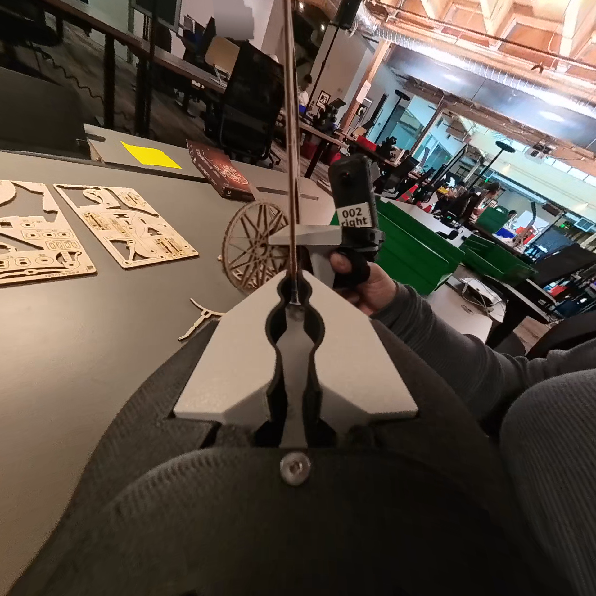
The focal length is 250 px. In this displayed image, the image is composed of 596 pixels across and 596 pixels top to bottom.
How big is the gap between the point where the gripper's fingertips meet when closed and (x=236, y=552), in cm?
12.6

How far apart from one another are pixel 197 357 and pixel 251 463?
1.56 inches

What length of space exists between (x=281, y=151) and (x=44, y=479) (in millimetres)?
5472

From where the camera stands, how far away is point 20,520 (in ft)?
0.398

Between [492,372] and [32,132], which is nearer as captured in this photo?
[492,372]

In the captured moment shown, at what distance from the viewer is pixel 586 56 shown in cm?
402.0

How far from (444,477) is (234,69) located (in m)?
2.323

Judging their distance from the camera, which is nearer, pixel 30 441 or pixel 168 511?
pixel 168 511

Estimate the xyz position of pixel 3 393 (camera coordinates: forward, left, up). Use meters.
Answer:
(0.152, 0.178, -0.058)

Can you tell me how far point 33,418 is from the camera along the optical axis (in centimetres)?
14.9

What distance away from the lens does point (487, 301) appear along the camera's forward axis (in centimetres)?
71.2

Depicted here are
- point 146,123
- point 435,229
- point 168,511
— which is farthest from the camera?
point 146,123

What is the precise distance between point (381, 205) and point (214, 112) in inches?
75.35

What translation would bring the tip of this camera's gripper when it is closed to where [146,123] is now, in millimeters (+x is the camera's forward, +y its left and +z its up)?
(1667, 1099, 1258)

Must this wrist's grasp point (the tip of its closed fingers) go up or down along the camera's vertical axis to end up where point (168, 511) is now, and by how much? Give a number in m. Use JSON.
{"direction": "down", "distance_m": 0.053}

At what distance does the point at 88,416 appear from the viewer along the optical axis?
0.161 meters

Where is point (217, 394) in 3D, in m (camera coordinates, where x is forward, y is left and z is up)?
(0.068, 0.022, -0.026)

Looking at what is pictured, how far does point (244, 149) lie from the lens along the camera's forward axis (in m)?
2.116

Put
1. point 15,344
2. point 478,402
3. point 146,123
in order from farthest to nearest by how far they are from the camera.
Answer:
point 146,123
point 478,402
point 15,344

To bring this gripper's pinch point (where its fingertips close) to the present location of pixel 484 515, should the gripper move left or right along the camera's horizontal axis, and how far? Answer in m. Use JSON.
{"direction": "right", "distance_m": 0.033}

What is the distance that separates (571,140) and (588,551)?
687.2 cm

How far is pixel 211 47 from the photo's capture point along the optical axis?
2.022 meters

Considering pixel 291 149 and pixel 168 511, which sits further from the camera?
pixel 291 149

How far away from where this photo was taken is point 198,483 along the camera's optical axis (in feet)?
0.157

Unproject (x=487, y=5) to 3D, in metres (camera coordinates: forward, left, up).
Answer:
(3.775, -2.856, 4.421)

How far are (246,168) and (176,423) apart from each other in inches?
29.62

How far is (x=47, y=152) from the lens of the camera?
0.384 meters
